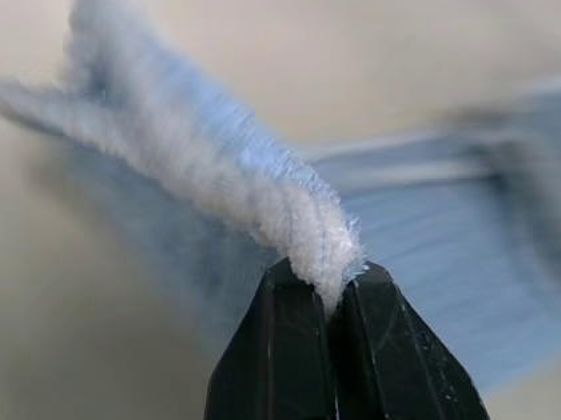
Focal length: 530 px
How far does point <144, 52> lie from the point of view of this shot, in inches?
Seen from the camera, point <144, 52> lies at a depth of 5.9 inches.
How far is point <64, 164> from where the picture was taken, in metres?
The z-distance from the camera to point <64, 164> is 0.165 metres.
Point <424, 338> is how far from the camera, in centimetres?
The distance between the lens and point <424, 338> is 7.0 centimetres.
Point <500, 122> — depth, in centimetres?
The distance from the camera to point <500, 122> is 27.3 centimetres.
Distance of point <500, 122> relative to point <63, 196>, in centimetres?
The vector from point <63, 196> to point <500, 122> has a length of 21.4 centimetres.
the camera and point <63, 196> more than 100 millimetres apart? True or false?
true
